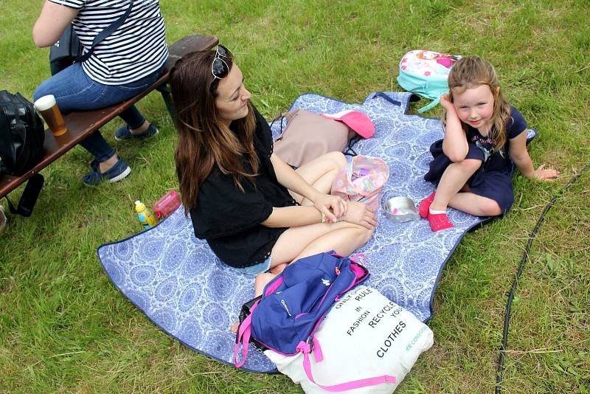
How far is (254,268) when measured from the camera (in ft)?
9.41

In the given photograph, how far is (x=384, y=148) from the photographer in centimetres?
365

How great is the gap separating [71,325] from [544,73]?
3941 millimetres

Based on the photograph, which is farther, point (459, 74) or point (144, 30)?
point (144, 30)

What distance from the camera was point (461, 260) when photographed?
2832 millimetres

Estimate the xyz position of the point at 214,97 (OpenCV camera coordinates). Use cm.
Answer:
(-37, -47, 225)

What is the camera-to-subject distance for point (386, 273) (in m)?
2.81

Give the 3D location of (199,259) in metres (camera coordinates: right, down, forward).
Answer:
(-0.63, 0.41, 3.17)

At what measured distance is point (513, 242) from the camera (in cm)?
283

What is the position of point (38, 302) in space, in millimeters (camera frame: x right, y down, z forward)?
(-1655, 679, 3121)

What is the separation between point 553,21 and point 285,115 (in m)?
2.56

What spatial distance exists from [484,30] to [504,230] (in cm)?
238

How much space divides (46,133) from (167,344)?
1866mm

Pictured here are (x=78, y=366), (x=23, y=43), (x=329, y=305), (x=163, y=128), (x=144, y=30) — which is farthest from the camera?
(x=23, y=43)

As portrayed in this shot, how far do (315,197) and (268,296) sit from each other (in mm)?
753

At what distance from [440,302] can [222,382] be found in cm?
126

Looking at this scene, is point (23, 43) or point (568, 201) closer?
point (568, 201)

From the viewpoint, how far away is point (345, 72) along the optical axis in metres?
4.46

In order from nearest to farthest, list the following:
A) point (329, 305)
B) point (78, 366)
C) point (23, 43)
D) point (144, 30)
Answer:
1. point (329, 305)
2. point (78, 366)
3. point (144, 30)
4. point (23, 43)

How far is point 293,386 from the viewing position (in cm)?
246

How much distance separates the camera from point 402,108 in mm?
3941

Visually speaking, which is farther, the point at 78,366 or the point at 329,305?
the point at 78,366

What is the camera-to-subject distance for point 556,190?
300 centimetres
